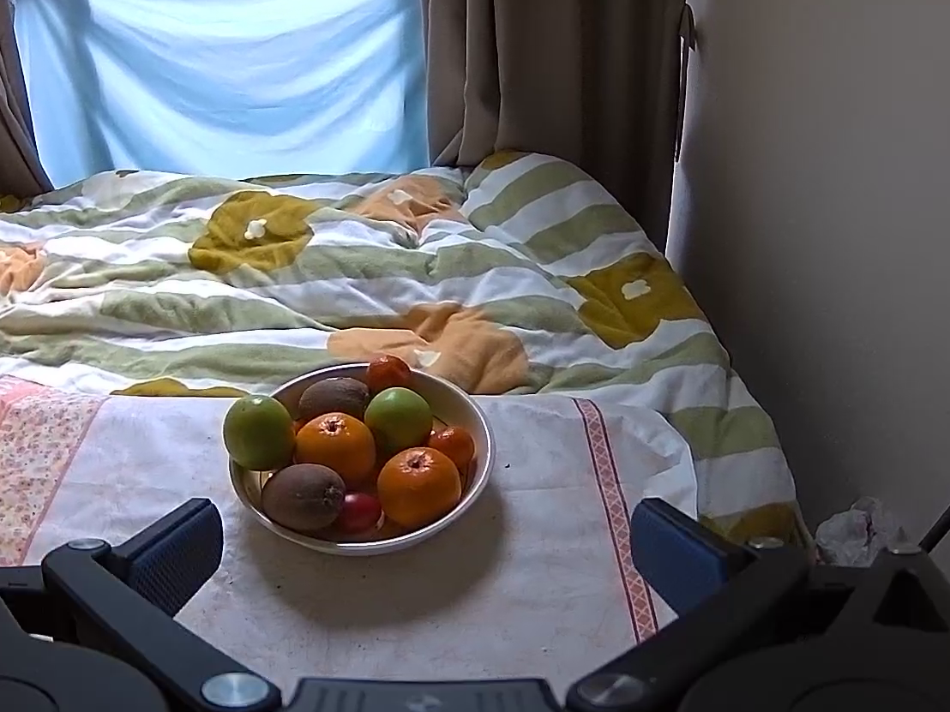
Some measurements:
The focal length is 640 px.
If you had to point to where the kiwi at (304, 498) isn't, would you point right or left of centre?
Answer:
Right
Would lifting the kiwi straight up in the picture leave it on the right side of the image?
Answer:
No
